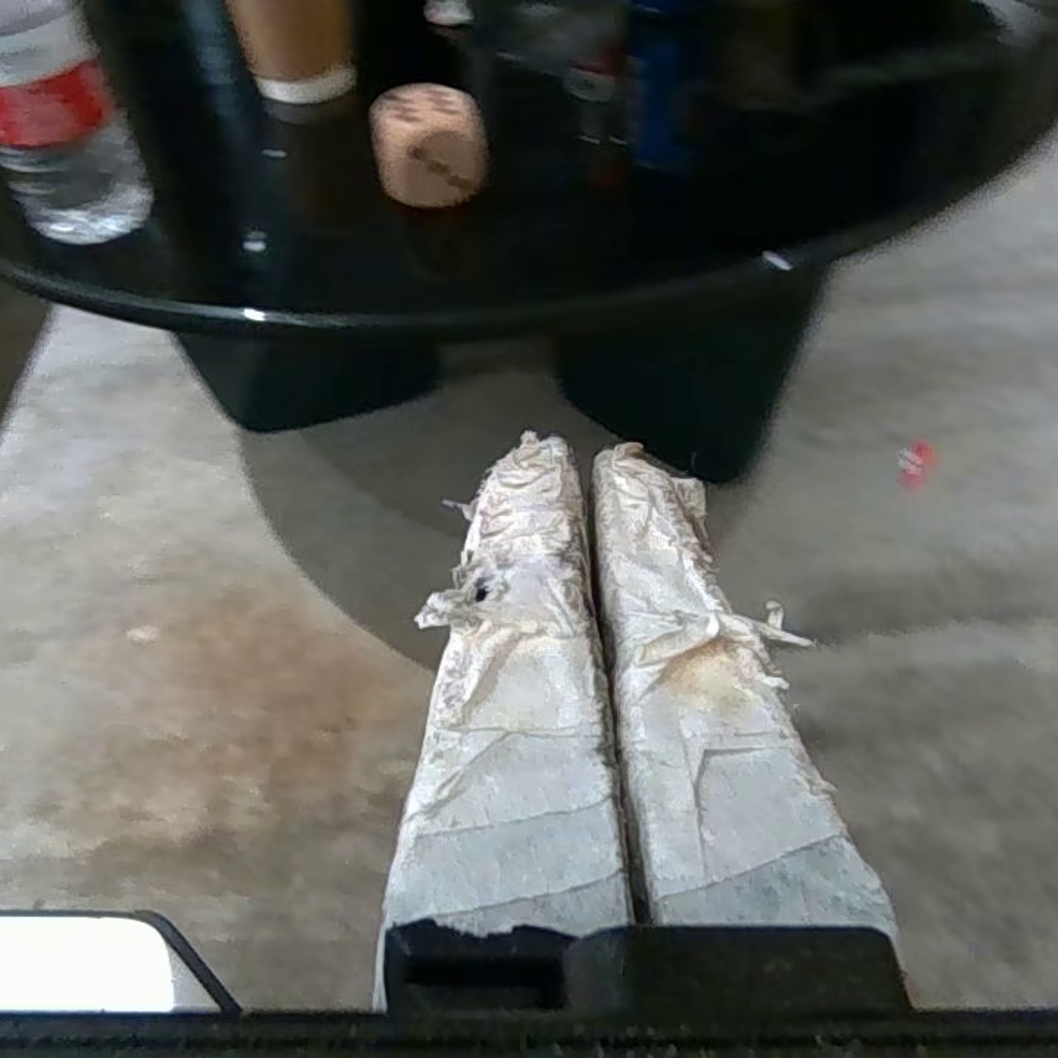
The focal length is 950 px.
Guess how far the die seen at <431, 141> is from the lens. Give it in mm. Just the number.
505
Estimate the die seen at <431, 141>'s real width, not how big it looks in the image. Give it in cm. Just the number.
6.3
